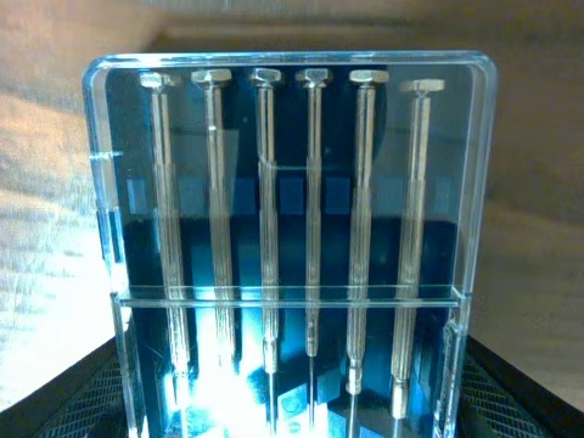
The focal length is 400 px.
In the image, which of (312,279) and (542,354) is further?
(542,354)

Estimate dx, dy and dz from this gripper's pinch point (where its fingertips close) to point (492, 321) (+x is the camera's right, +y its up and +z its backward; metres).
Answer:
(0.050, 0.009, -0.002)

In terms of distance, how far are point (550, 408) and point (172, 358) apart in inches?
2.61

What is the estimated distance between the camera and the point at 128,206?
70mm

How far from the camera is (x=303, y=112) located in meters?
0.066

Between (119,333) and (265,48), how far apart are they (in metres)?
0.063

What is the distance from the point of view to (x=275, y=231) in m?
0.071

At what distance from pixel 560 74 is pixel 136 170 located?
86 millimetres

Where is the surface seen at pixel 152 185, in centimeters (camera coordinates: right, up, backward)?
(-2.4, 0.6, -6.9)

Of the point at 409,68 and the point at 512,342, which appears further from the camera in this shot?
the point at 512,342

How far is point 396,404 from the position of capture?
0.259ft

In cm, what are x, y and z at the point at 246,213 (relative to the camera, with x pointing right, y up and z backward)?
(-0.8, 0.1, -7.0)

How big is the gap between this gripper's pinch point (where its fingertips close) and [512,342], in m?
0.057

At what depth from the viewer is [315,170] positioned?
0.068m

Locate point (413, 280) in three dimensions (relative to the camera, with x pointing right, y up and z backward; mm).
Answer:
(22, -11, -73)

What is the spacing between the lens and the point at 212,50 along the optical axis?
8.0 centimetres

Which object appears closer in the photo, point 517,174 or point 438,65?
point 438,65

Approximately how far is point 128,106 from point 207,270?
0.104 feet

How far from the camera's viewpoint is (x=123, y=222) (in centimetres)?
7.0

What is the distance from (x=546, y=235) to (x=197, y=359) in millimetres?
81

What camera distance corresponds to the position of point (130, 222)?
2.77 inches

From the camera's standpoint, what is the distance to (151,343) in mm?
75

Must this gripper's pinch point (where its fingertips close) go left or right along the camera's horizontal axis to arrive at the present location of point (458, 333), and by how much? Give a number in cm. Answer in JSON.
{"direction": "right", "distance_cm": 3.3}
